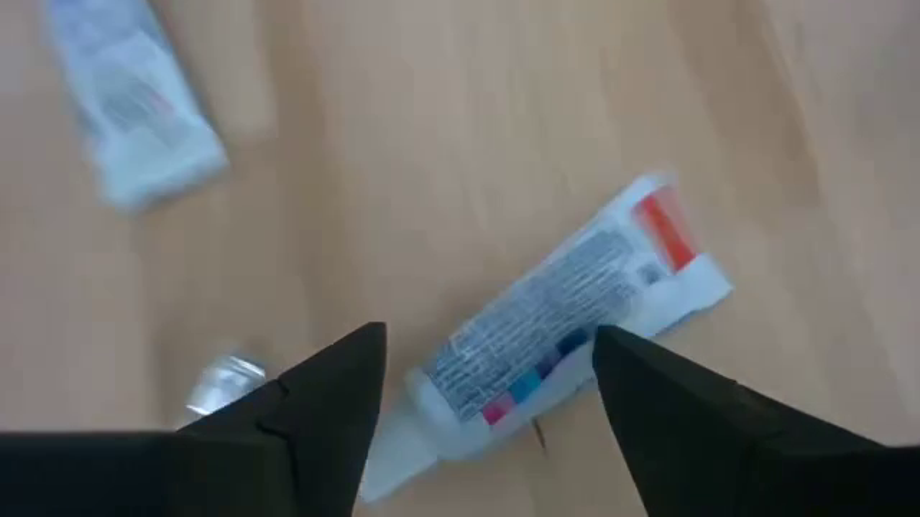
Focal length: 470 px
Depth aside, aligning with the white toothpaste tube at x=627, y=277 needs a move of 1.3 in right and 0.5 in up.
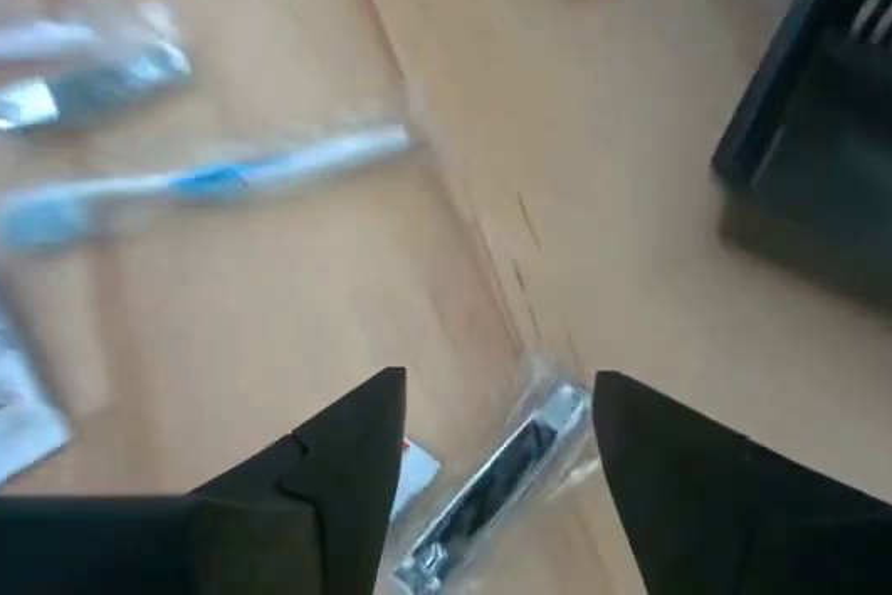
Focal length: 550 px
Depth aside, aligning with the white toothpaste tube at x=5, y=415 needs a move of 6.6 in left and 1.9 in down.
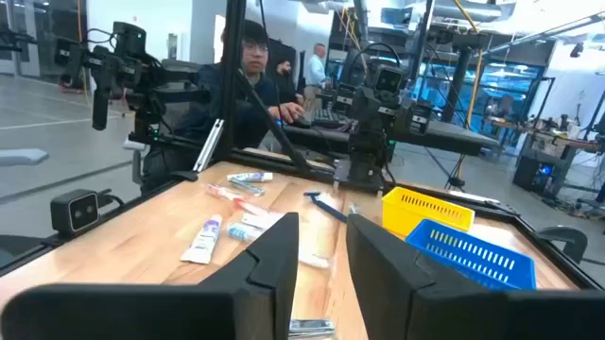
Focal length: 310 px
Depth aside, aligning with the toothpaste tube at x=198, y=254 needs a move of 5.6 in left and 7.3 in down.
